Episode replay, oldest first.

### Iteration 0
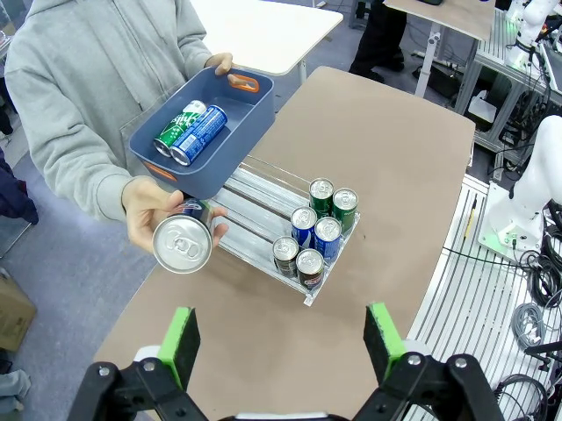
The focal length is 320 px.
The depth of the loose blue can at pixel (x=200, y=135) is 58.8 cm.
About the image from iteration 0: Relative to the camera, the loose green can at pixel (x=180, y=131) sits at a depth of 59.4 cm.

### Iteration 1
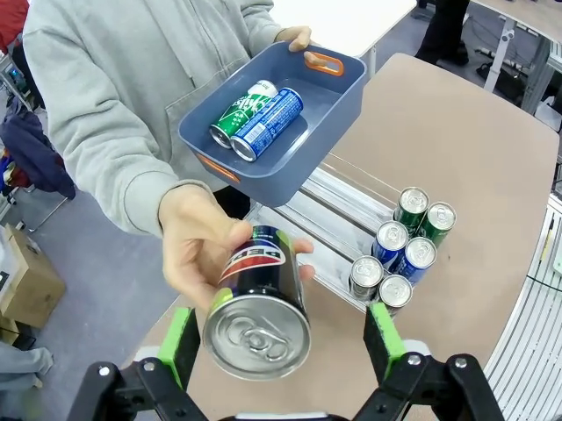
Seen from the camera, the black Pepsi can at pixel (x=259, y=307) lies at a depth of 16.0 cm.

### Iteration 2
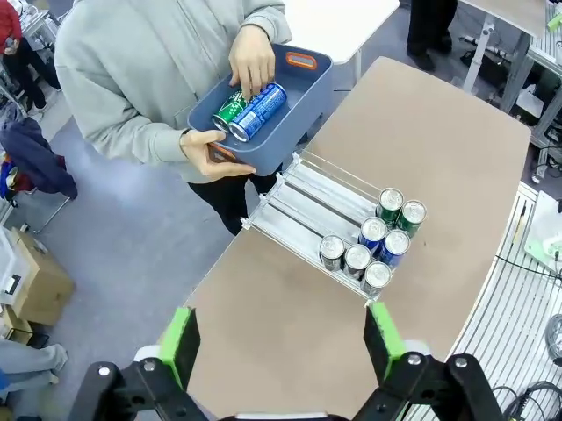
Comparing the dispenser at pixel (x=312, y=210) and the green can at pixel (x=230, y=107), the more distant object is the dispenser.
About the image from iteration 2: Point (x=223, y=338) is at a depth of 70.1 cm.

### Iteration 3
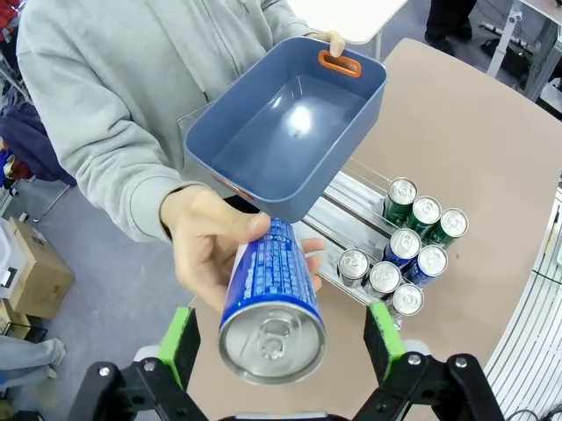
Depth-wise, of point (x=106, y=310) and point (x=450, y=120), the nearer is point (x=450, y=120).
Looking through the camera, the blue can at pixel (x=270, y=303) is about 12.1 cm away.

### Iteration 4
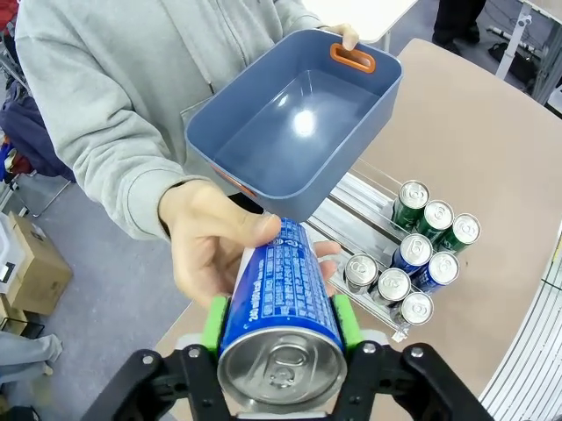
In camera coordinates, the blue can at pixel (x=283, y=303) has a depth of 11.2 cm.
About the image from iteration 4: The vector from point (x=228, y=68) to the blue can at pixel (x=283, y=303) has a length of 44.6 cm.
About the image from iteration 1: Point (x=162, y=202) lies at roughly 29.5 cm from the camera.
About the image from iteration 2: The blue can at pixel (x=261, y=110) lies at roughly 60.0 cm from the camera.
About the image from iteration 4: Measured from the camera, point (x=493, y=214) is 58.6 cm away.
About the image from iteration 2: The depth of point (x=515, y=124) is 80.6 cm.
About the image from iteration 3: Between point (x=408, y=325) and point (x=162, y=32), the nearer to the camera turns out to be point (x=162, y=32).
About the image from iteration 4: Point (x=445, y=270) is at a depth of 43.6 cm.
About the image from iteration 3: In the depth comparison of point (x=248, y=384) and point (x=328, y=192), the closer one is point (x=248, y=384).
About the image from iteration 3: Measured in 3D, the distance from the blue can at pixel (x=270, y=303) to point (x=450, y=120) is 77.8 cm.
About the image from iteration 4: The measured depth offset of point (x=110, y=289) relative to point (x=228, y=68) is 117.3 cm.
